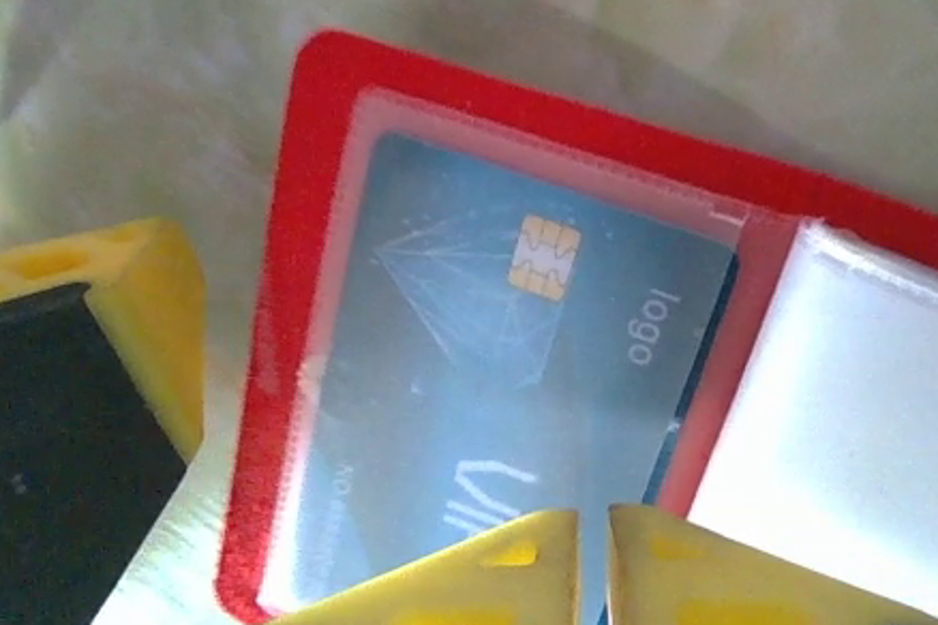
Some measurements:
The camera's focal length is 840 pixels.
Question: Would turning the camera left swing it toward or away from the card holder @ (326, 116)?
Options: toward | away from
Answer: toward

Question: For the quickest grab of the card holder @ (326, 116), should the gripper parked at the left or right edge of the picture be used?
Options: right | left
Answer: left

